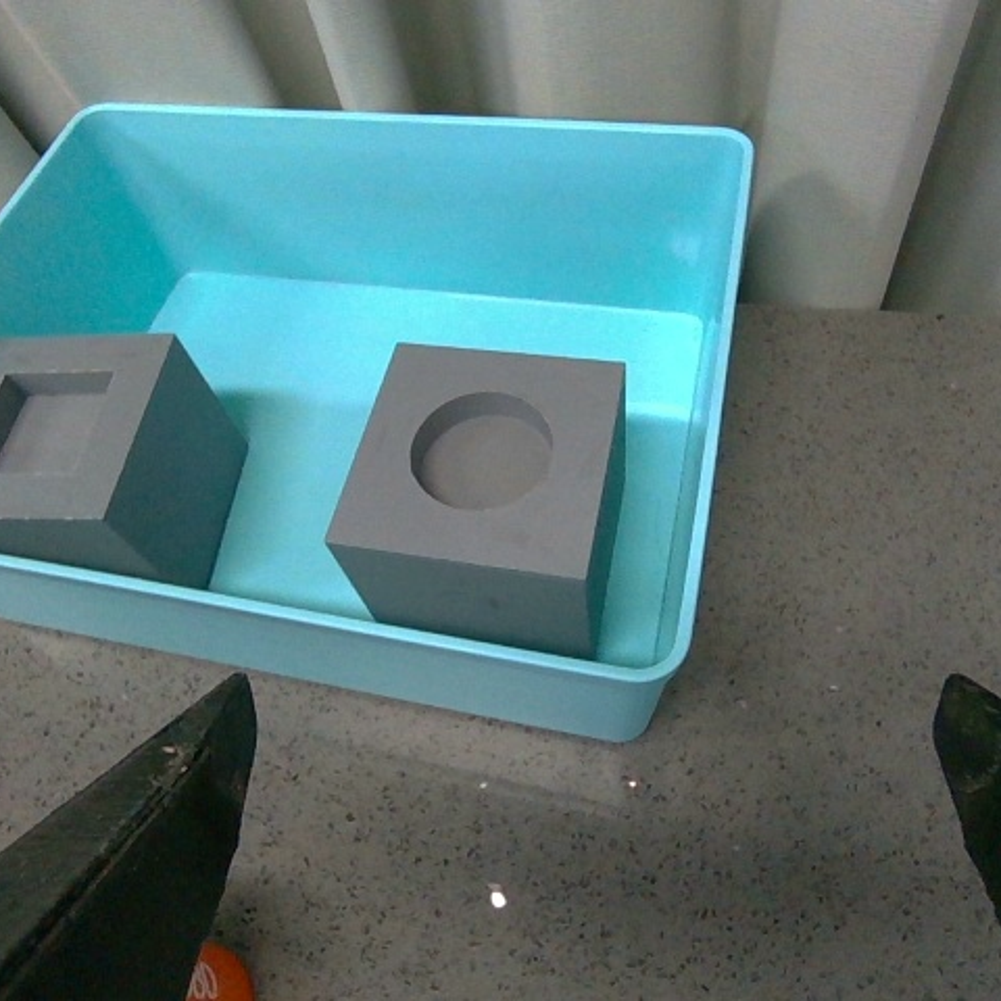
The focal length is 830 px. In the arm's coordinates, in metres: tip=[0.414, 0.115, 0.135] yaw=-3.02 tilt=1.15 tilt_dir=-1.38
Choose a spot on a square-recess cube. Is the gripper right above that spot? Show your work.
Square-recess cube: at (76, 449)
Spot straight below the gripper: (623, 955)
Error right in the picture ≈ -0.206 m
Error up in the picture ≈ 0.171 m
Picture right, in the arm's axes = (cos(yaw), sin(yaw)) = (cos(-3.02), sin(-3.02)) = (-0.993, -0.121)
Picture up, in the arm's axes = (-sin(yaw), cos(yaw)) = (0.121, -0.993)
Move = error right × picture right + error up × picture up = -0.206 × (-0.993, -0.121) + 0.171 × (0.121, -0.993) = (0.225, -0.145) m
Goal = tip + move = (0.414, 0.115) + (0.225, -0.145) = (0.639, -0.030) m
Distance to move = √(0.225² + (-0.145)²) = 0.268 m
Lined up (within 0.02 m)? 0.268 ≥ 0.02, so no
